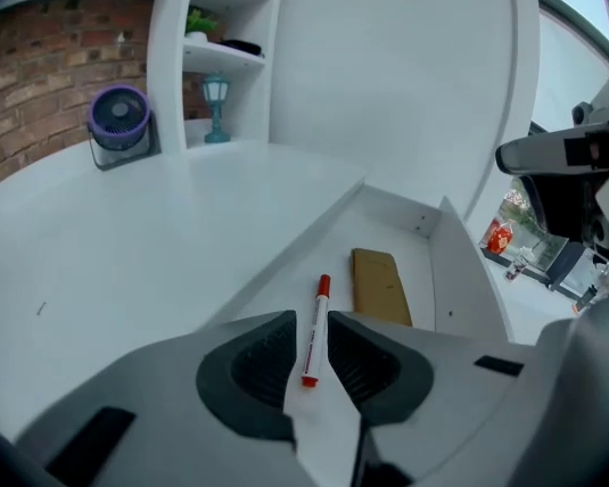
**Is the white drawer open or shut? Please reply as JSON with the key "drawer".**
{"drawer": "open"}

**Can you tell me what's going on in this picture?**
A gripper is positioned around a red-and-white marker above an open white drawer that also holds a flat brown object, with a white tabletop, a small fan and shelves behind it.

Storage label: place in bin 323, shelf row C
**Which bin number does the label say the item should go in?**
Bin 323

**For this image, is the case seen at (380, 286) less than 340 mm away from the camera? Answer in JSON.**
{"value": true}

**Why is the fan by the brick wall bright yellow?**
It isn't yellow; it's purple and black.

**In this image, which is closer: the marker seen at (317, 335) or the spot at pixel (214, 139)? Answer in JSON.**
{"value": "marker seen at (317, 335)"}

